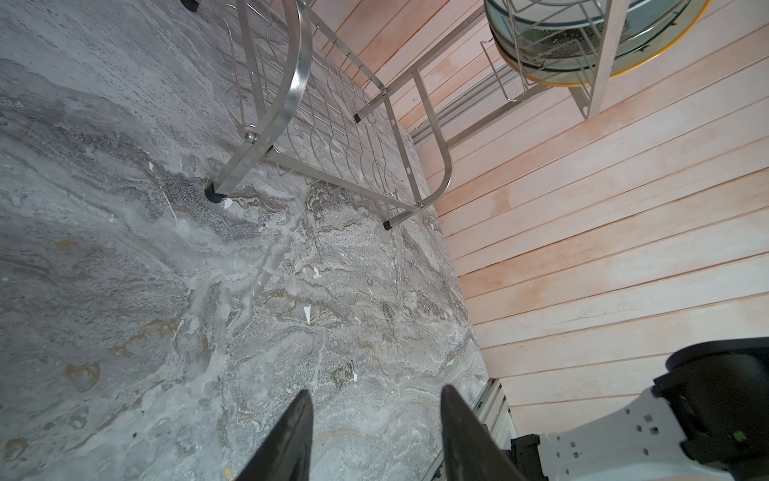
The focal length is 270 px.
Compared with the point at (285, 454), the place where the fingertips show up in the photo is higher.
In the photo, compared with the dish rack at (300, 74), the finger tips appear lower.
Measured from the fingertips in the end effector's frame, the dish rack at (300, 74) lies 52 mm left, 102 mm up and 148 mm forward.
